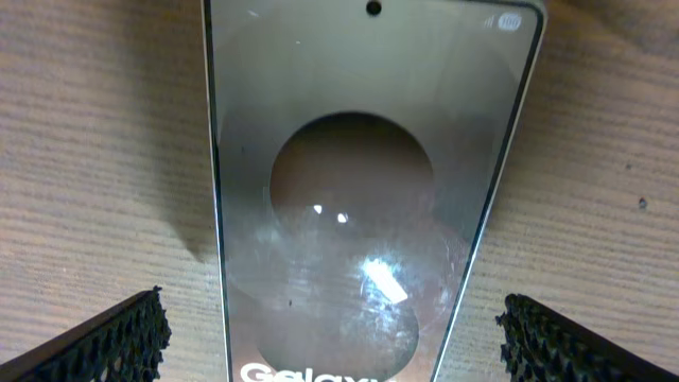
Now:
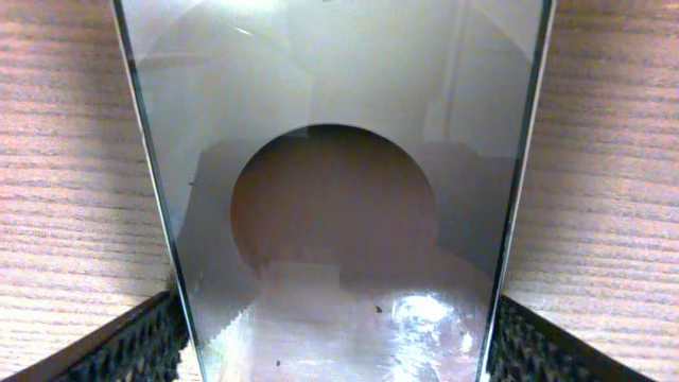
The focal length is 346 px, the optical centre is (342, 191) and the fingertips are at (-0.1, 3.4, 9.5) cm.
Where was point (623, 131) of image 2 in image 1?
[570, 141]
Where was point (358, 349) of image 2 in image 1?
[357, 295]
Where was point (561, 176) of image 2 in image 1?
[521, 171]
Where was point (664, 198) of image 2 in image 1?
[595, 197]
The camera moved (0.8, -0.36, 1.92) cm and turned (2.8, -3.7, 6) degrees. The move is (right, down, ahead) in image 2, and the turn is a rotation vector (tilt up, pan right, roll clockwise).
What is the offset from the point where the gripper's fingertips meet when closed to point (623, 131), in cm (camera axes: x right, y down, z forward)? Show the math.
Match in image 1: (570, 141)
Lens distortion: small
With the camera's turn undone = (570, 141) rotated by (-2.8, 3.7, -6) degrees = (596, 131)
Shift in x = 596 - 623 = -27 px
Pixels from centre = 596 - 342 = 254 px
Depth = (focal length * move right - pixels from centre * move ahead) / shift = (346 * 0.8 - 254 * 1.92) / (-27) = (276.8 - 487.68) / (-27) = -210.88 / (-27) = 7.8 cm
Right of the camera = (x - centre x) * depth / focal length = (623 - 342) * 7.8 / 346 = 6.3 cm
Down from the camera = (y - centre y) * depth / focal length = (131 - 191) * 7.8 / 346 = -1.4 cm
From the fingertips = (right, down, depth) - fingertips = (6.3, -1.4, 7.8) - (-0.1, 3.4, 9.5) = (6.4, -4.8, -1.7) cm
Is that point where the fingertips would close? no
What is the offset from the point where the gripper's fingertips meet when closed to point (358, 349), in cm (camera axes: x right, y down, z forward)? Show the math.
Match in image 1: (357, 295)
Lens distortion: small
With the camera's turn undone = (357, 295) rotated by (-2.8, 3.7, -6) degrees = (392, 311)
Shift in y = 311 - 349 = -38 px
Pixels from centre = 311 - 191 = 120 px
Depth = (focal length * move down - pixels from centre * move ahead) / shift = (346 * (-0.36) - 120 * 1.92) / (-38) = (-124.56 - 230.4) / (-38) = -354.96 / (-38) = 9.3 cm
Right of the camera = (x - centre x) * depth / focal length = (358 - 342) * 9.3 / 346 = 0.4 cm
Down from the camera = (y - centre y) * depth / focal length = (349 - 191) * 9.3 / 346 = 4.2 cm
From the fingertips = (right, down, depth) - fingertips = (0.4, 4.2, 9.3) - (-0.1, 3.4, 9.5) = (0.5, 0.8, -0.2) cm
Is that point where the fingertips would close? yes
